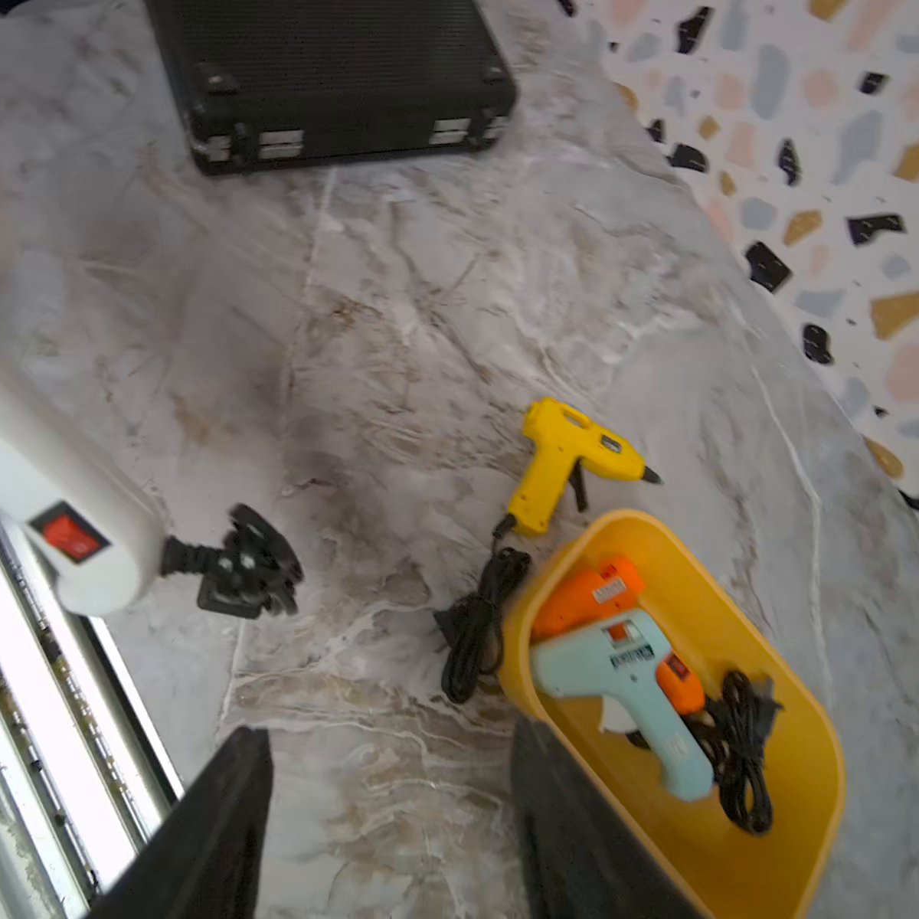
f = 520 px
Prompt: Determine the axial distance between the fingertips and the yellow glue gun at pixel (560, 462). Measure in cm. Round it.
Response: Approx. 30 cm

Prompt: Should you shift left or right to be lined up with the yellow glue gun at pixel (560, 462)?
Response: Right

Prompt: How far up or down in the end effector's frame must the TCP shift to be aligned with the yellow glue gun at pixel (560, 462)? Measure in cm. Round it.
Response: 10 cm down

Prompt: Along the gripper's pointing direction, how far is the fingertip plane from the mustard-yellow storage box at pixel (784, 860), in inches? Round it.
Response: Approx. 5 in

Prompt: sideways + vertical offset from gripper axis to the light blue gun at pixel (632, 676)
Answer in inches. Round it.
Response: 6 in to the right / 7 in down

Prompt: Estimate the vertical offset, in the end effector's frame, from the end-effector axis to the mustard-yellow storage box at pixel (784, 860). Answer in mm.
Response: 291 mm down

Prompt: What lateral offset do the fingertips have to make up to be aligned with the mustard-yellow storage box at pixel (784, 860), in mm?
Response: 260 mm to the right

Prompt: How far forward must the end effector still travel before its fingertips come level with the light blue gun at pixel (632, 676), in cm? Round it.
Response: Approx. 18 cm

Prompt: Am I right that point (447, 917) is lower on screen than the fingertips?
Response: Yes

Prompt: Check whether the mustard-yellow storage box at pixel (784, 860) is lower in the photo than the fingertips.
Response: Yes

